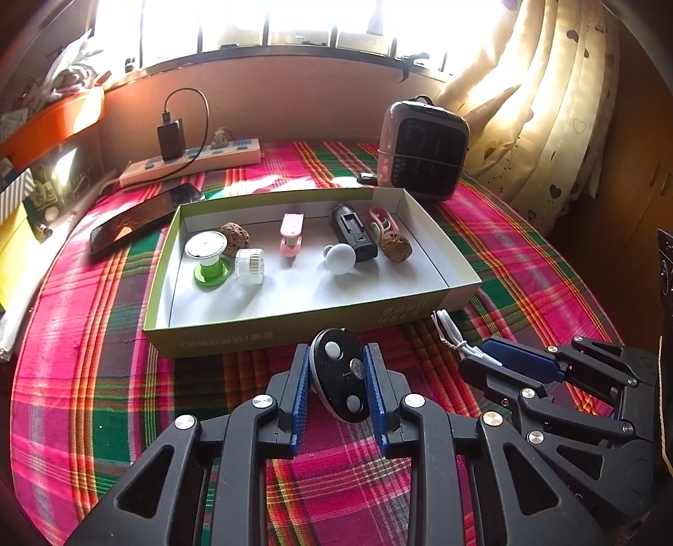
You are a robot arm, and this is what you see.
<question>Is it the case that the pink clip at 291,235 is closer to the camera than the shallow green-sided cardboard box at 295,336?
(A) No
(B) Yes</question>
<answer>A</answer>
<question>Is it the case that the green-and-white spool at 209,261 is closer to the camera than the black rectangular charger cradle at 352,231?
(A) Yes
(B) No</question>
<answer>A</answer>
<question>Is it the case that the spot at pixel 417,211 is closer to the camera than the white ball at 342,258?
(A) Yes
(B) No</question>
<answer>B</answer>
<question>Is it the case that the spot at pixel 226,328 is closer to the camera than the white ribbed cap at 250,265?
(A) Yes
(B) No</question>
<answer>A</answer>
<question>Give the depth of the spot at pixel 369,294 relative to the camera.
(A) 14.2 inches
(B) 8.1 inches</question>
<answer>B</answer>
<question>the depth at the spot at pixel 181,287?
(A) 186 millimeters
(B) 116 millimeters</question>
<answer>A</answer>
